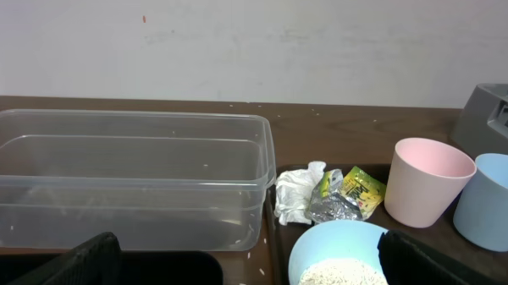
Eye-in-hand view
Input: How much more must the gripper move forward for its fingers to be level with the brown serving tray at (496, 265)? Measure in inches.
Output: 4.9 in.
Input: Along the approach direction, how far is the pink cup past the fingertips? Measure in inches.
Output: 6.1 in.
Input: To center the gripper's aim on the brown serving tray, which vertical direction in the camera picture?
Output: Down.
Input: How much left-right adjustment before the fingers are lined up with the pink cup? Measure in inches.
Output: Right: 6.8 in.
